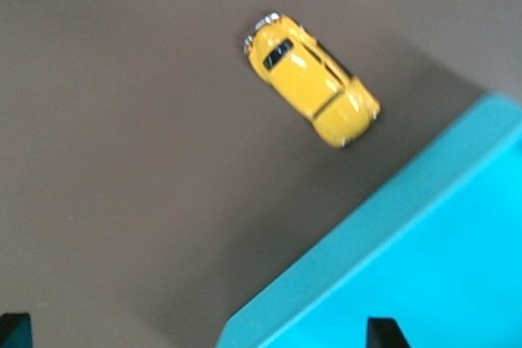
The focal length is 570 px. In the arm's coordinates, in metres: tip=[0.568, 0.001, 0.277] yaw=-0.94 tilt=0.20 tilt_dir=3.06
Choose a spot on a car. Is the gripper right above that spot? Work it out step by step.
Car: pixel (310, 80)
Where the gripper would land: (273, 102)
Error right in the image ≈ 0.029 m
Error up in the image ≈ 0.024 m
Image right, in the arm's axes = (cos(yaw), sin(yaw)) = (cos(-0.94), sin(-0.94)) = (0.590, -0.808)
Image up, in the arm's axes = (-sin(yaw), cos(yaw)) = (0.808, 0.590)
Move = error right × image right + error up × image up = 0.029 × (0.590, -0.808) + 0.024 × (0.808, 0.590) = (0.037, -0.009) m
New position = tip + move = (0.568, 0.001) + (0.037, -0.009) = (0.605, -0.008) m
Distance to move = √(0.037² + (-0.009)²) = 0.038 m
Lined up (within 0.02 m)? 0.038 ≥ 0.02, so no
